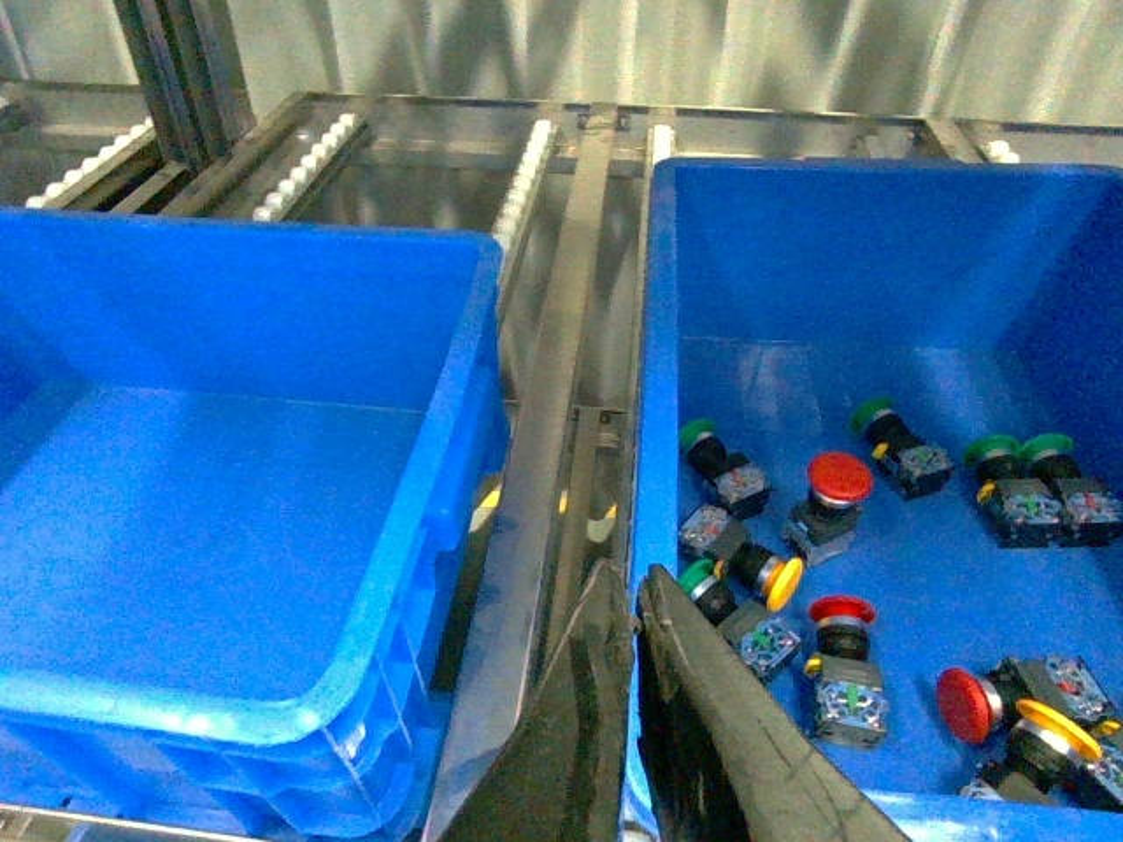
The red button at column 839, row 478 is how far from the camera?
In this image, the depth of the red button at column 839, row 478 is roughly 46.1 cm.

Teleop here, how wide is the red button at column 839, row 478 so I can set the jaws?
The span of the red button at column 839, row 478 from edge to edge is 4.1 cm.

